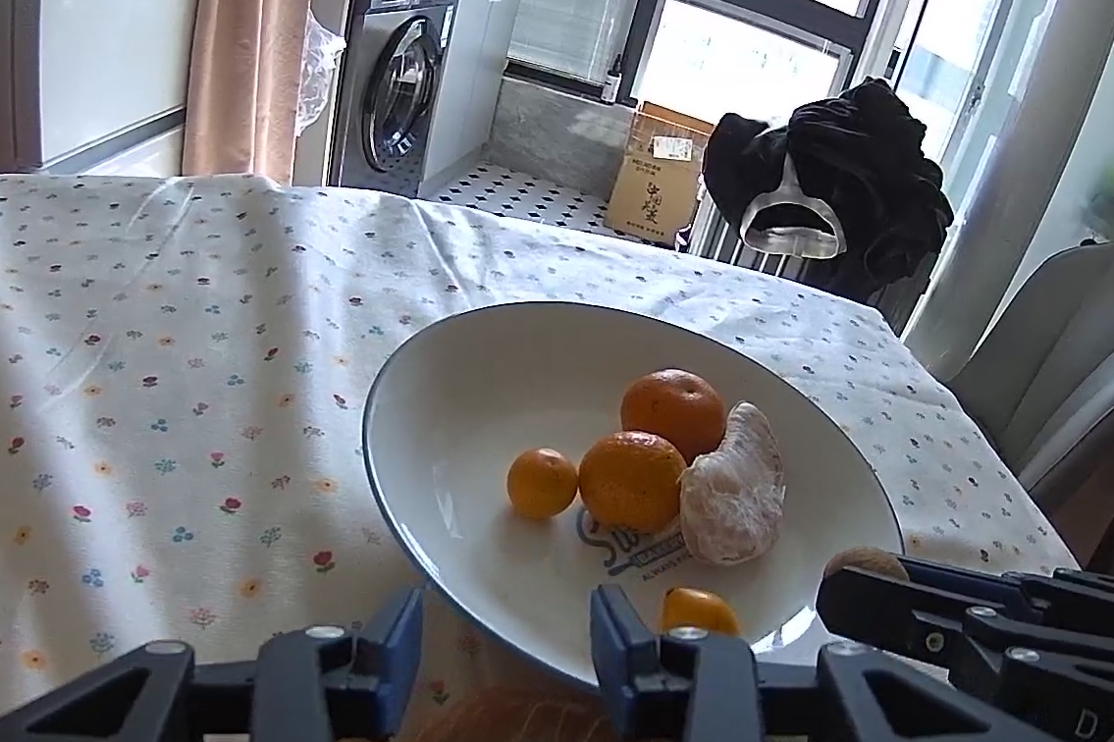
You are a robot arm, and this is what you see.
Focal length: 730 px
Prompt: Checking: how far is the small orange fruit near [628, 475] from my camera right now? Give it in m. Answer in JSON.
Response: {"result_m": 0.251}

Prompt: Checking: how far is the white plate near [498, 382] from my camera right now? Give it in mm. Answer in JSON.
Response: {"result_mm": 300}

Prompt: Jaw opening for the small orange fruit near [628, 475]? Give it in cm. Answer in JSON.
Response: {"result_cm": 3.6}

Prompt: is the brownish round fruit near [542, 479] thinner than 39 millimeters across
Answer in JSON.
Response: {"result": true}

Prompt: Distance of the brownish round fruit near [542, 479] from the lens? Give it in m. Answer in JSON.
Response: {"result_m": 0.258}

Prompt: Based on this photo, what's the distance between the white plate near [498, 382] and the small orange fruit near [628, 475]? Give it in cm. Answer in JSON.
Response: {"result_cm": 7.6}

